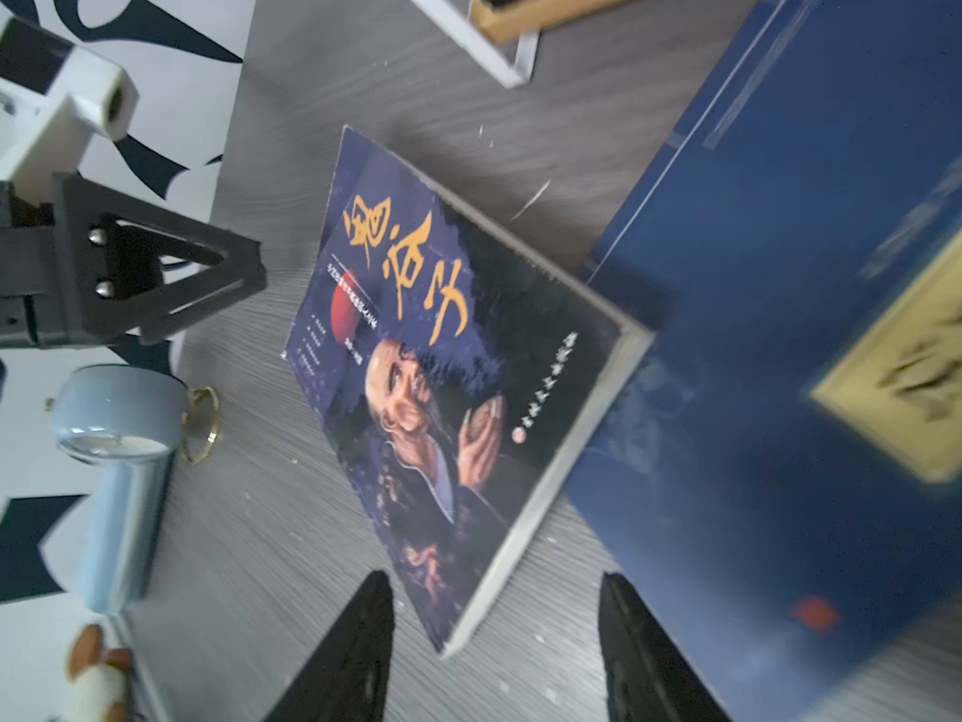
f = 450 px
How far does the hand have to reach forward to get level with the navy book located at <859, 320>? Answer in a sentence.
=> The approach depth from the fingertips to the navy book located at <859, 320> is about 4.5 centimetres.
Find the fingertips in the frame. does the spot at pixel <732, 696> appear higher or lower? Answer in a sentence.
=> In the frame, the spot at pixel <732, 696> appears lower than the fingertips.
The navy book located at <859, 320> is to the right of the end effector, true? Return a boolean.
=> true
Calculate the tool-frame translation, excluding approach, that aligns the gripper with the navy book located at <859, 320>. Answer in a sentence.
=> The sideways and vertical offset from the gripper's axis to the navy book located at <859, 320> is 9.2 centimetres to the right and 3.9 centimetres up.
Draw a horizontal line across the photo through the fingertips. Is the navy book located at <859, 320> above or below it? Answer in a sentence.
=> In the photo, the navy book located at <859, 320> is above the fingertips.
